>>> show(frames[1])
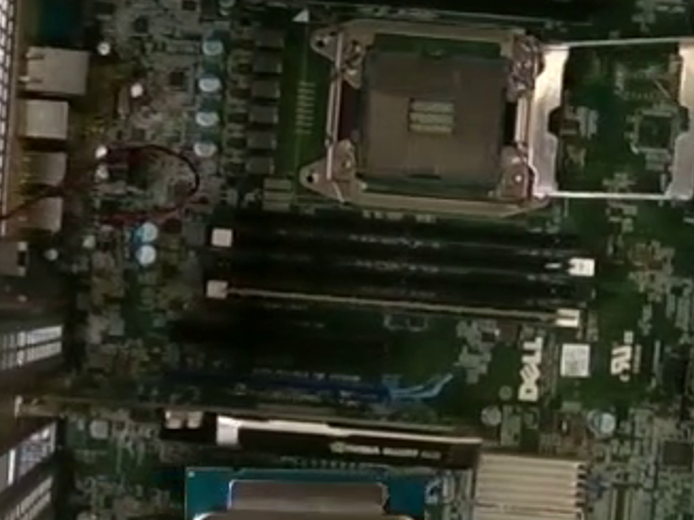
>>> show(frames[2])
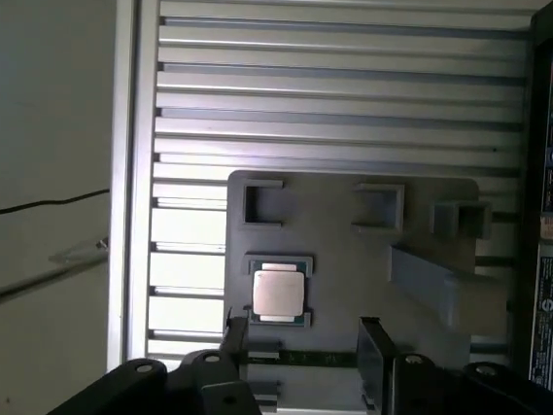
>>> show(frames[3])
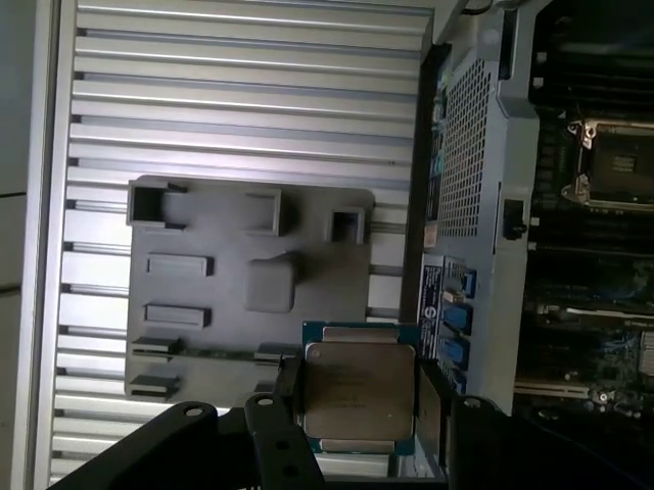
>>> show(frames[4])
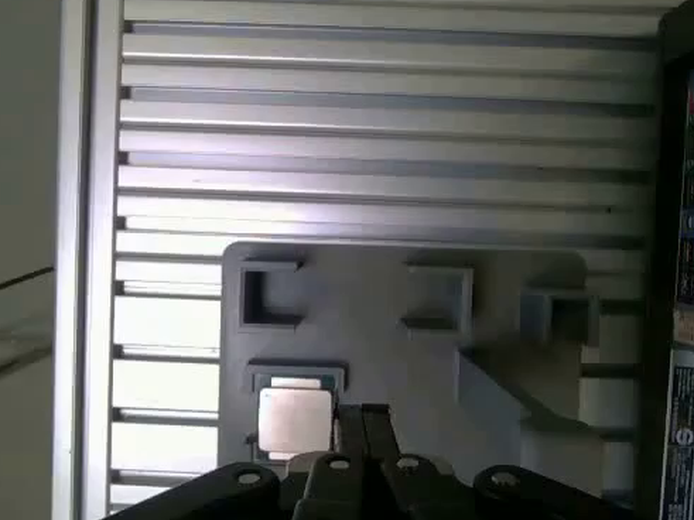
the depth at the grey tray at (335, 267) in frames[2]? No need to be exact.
33 centimeters

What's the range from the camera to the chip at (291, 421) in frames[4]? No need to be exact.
32 centimeters

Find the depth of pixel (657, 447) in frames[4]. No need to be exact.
33 centimeters

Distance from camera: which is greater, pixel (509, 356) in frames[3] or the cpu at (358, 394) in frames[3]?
pixel (509, 356) in frames[3]

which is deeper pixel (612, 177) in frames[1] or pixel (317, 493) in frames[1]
pixel (612, 177) in frames[1]

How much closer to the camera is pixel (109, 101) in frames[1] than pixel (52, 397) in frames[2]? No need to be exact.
84 centimeters

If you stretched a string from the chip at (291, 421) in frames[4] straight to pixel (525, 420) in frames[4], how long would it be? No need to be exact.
15 centimeters

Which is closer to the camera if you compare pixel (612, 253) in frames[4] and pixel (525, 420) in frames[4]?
pixel (525, 420) in frames[4]

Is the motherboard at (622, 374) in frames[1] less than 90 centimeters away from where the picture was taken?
yes

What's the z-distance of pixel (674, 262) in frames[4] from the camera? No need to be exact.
33 centimeters

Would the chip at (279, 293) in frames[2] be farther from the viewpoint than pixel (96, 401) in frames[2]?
yes

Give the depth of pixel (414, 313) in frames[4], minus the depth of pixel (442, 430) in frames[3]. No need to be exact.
22 centimeters

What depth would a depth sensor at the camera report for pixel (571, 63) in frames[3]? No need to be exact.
34 centimeters

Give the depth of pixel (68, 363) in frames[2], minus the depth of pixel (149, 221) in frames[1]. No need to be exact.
83 centimeters

